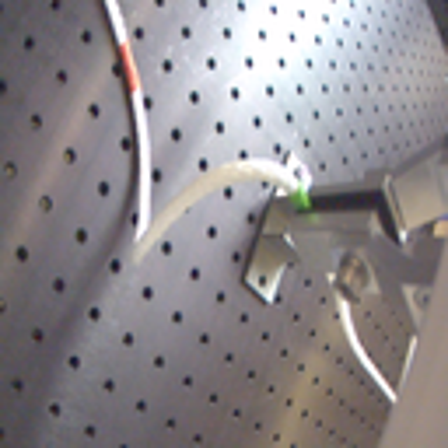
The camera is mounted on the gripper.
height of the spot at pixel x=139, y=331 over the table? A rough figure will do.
Approximately 0 cm.
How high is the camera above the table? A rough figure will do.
Approximately 21 cm.
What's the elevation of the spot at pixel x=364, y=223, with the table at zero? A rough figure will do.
Approximately 15 cm.
